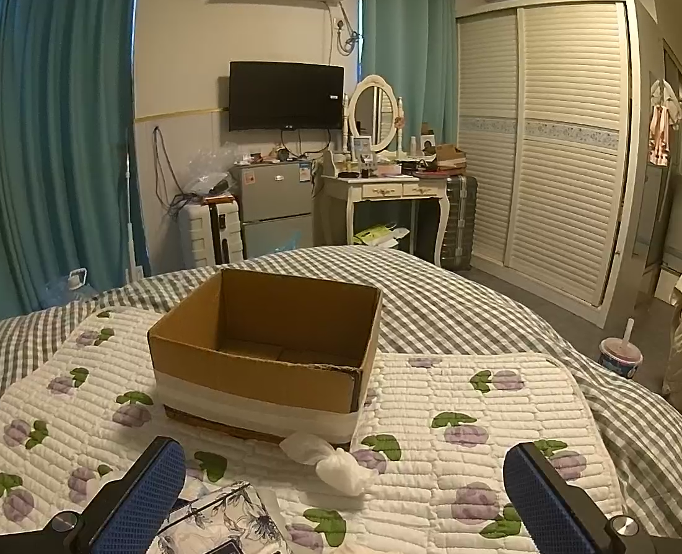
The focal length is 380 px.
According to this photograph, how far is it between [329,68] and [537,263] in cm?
185.5

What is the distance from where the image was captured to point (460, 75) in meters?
2.619

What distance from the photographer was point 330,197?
91.24 inches

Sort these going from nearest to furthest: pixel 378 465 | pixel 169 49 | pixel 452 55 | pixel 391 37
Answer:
pixel 378 465 < pixel 169 49 < pixel 391 37 < pixel 452 55

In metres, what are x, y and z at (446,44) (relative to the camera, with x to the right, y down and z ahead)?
(0.791, -1.836, 2.501)

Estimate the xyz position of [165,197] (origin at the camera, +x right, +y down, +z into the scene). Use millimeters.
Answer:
(-1025, -497, 2062)

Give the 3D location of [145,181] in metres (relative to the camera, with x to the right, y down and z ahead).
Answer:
(-1.132, -0.590, 1.984)

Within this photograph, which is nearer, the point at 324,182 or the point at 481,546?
the point at 481,546

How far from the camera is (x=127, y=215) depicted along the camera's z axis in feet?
6.542

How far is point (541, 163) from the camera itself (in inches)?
84.82

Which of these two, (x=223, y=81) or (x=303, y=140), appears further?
(x=303, y=140)

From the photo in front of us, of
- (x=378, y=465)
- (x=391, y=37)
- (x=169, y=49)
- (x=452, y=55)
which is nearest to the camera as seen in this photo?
(x=378, y=465)

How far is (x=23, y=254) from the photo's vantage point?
1673mm

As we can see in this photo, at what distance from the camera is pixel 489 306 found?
0.619 m

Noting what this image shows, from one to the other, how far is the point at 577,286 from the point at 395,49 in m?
1.999

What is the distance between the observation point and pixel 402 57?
2.392 m

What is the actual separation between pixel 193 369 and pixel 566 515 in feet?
1.115

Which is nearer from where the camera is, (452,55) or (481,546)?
(481,546)

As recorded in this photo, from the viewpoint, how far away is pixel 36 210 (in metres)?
1.677

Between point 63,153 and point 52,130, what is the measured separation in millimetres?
166

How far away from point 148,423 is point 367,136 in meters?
2.390

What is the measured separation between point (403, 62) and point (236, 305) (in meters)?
2.551

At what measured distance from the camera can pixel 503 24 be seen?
2.110m
